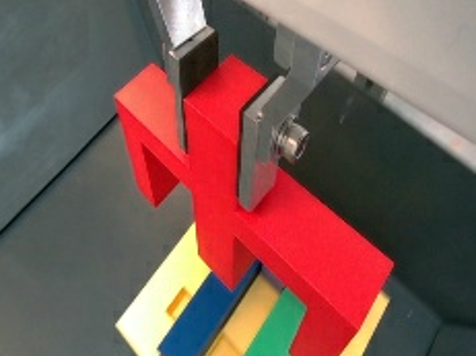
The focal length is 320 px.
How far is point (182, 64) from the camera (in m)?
0.13
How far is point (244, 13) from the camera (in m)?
0.42
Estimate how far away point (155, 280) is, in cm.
39.8
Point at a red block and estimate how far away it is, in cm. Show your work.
Position in the image: (320, 256)
Opposite edges: (145, 71), (365, 316)
Size in pixels = √((365 - 145)² + (316 - 71)²) = 329 px
Actual size ≈ 15.6 cm
Distance from the camera = focal length × actual size / size in pixels = 320 × 15.6 / 329 = 15.2 cm
